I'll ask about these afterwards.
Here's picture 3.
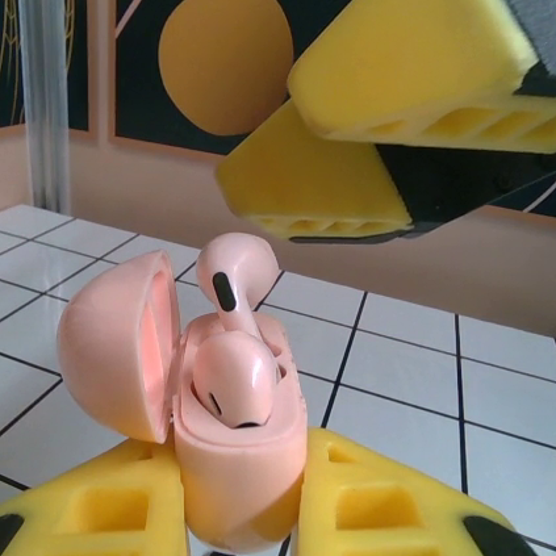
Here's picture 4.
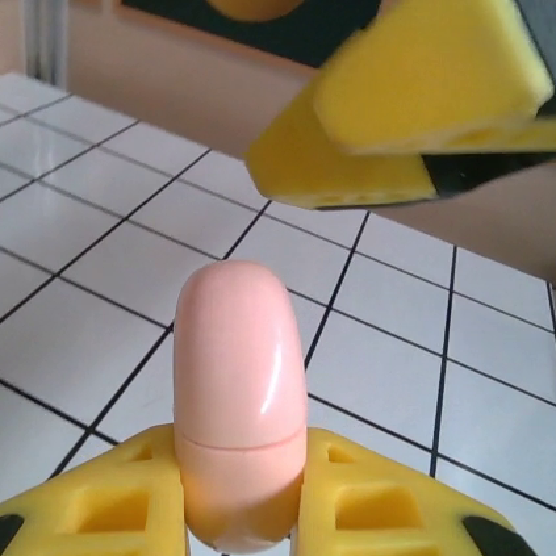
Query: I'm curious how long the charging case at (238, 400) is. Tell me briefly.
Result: Best guess, 4.4 cm.
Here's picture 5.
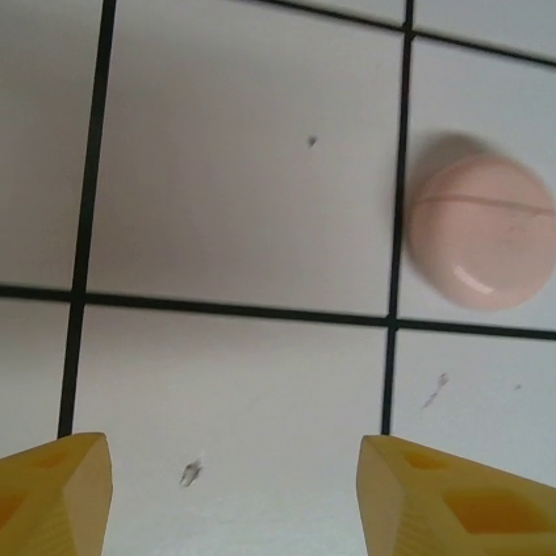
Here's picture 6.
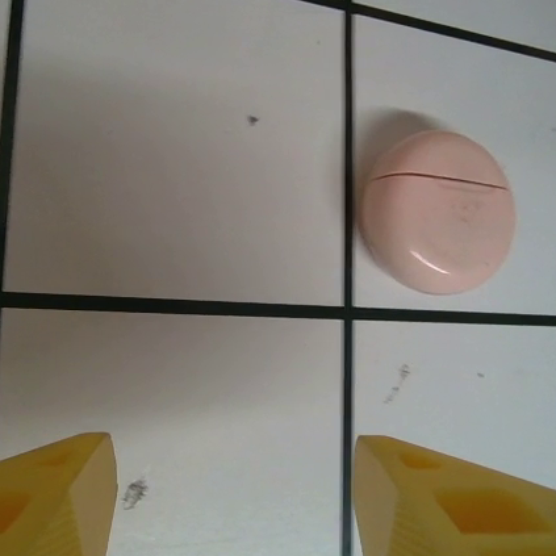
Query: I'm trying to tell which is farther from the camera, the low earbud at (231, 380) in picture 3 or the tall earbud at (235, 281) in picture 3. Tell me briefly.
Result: The tall earbud.
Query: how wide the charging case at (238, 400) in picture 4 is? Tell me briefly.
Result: Maybe 1.9 cm.
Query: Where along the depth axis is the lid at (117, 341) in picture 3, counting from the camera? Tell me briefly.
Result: It's 7.0 cm away.
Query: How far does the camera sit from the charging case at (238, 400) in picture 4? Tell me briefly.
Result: It's about 7.0 cm away.
